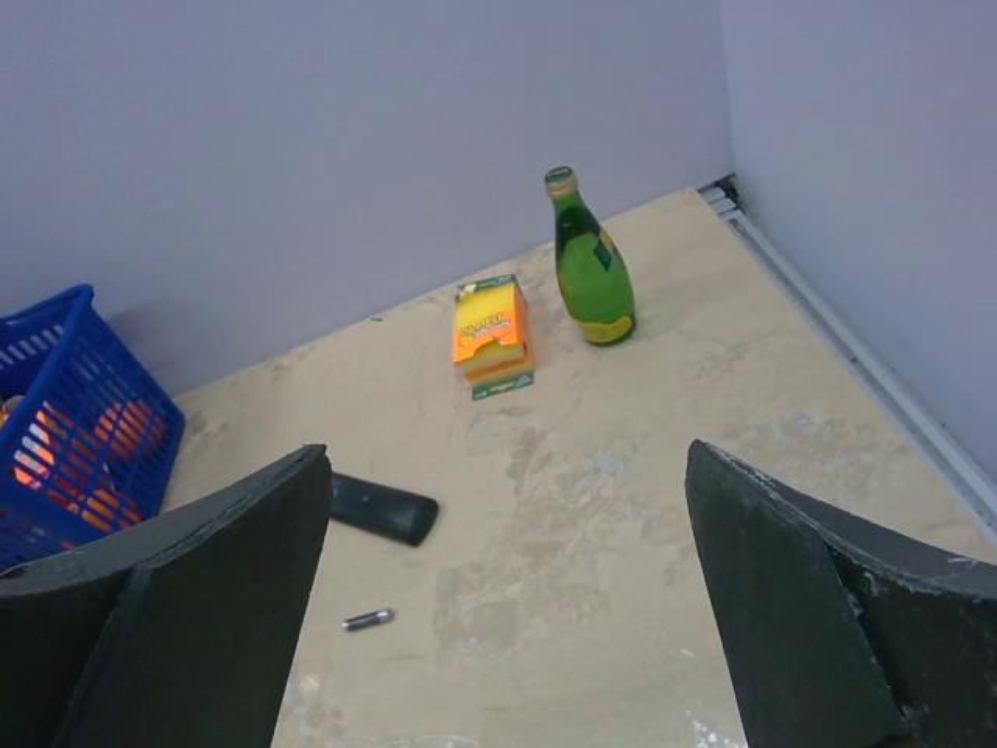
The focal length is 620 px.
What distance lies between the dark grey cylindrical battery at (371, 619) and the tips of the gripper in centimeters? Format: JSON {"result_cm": 42}
